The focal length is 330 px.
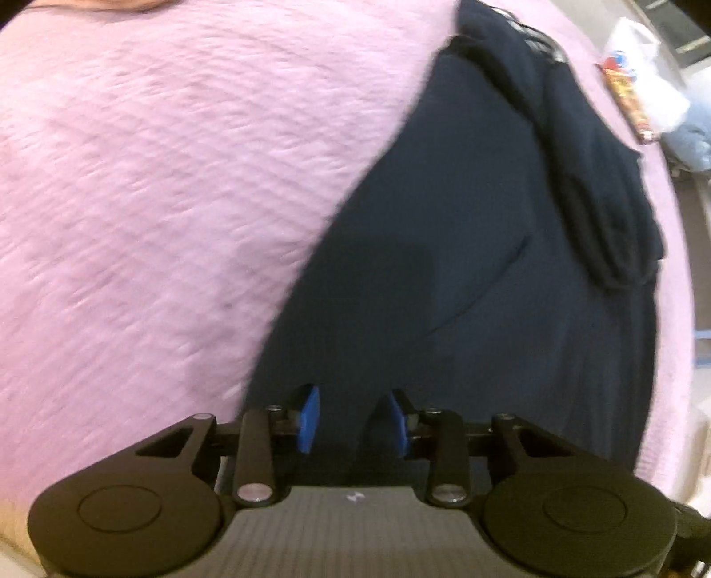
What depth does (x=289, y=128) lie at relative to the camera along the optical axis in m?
0.167

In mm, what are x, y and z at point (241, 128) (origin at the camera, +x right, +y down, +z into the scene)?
(-62, -104, 155)

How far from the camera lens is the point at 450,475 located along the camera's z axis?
0.065 metres

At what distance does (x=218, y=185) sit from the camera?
0.148 m

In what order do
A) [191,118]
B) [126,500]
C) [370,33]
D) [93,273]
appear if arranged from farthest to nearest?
[370,33]
[191,118]
[93,273]
[126,500]

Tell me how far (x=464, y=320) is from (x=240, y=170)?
147mm

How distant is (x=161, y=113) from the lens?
13.6 cm

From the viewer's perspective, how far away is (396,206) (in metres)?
0.175

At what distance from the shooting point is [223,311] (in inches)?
5.68

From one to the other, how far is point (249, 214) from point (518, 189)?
18.6 centimetres

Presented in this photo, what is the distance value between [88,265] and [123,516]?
0.415 ft

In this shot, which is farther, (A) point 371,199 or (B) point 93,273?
(A) point 371,199

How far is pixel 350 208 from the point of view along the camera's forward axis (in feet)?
0.562

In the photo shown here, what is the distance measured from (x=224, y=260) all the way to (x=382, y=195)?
92 millimetres

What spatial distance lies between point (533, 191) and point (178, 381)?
0.266m

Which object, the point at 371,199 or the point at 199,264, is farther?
the point at 371,199

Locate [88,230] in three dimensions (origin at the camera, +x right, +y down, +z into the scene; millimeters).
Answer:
(-128, -42, 118)

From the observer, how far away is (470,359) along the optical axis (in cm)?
18.0

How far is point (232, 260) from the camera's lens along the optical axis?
0.148m

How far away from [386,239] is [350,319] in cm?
4.6

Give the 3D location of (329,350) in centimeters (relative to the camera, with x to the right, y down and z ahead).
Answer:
(-1.1, 1.6, 15.4)

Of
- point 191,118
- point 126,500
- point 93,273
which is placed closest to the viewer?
point 126,500

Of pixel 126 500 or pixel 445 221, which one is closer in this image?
pixel 126 500
